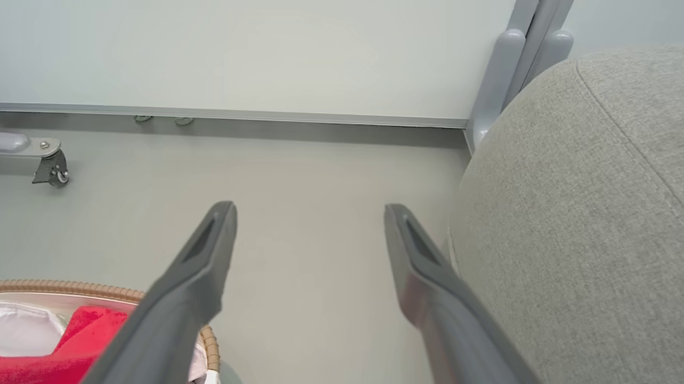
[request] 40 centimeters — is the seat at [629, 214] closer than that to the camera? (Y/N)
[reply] Y
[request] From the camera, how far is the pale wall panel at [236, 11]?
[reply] 53.3 centimeters
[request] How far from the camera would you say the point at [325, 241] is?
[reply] 57.2 centimeters
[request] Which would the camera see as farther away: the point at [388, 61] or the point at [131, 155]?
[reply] The point at [131, 155]
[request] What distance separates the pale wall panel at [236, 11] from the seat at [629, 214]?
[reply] 52.6 centimeters
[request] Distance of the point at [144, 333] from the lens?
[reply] 6.6 centimeters
